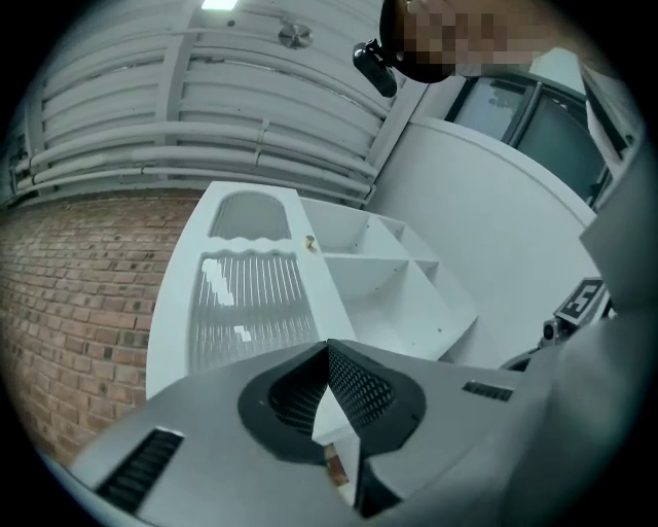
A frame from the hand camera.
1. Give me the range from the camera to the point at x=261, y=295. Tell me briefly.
In camera coordinates, the point at x=261, y=295 has a depth of 24.1 cm.
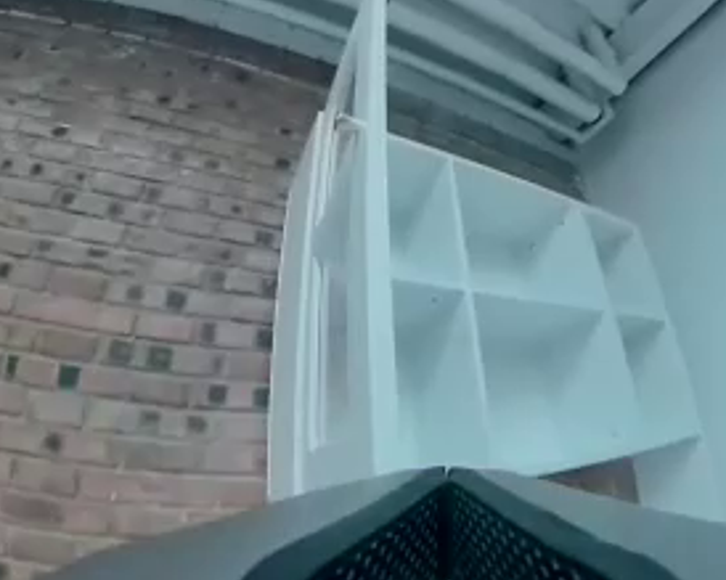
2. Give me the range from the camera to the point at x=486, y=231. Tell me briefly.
In camera coordinates, the point at x=486, y=231 has a depth of 106.4 cm.
